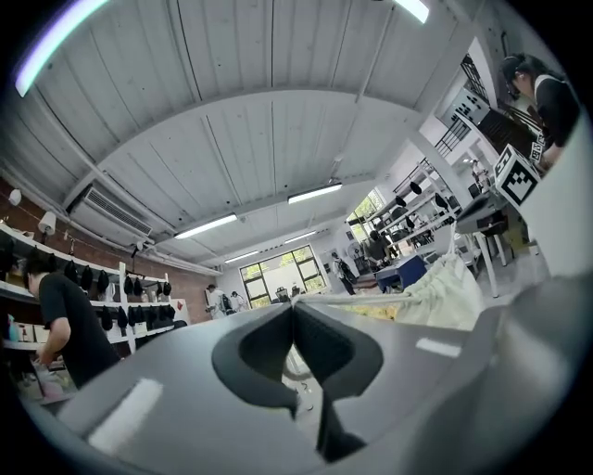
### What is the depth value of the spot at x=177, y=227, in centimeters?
245 centimeters

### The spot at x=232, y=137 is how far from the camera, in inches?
57 inches

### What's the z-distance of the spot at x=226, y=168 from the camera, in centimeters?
183 centimeters

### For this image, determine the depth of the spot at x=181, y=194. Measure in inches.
72 inches

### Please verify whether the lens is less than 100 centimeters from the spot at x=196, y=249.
No

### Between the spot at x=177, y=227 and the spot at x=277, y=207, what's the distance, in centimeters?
230 centimeters

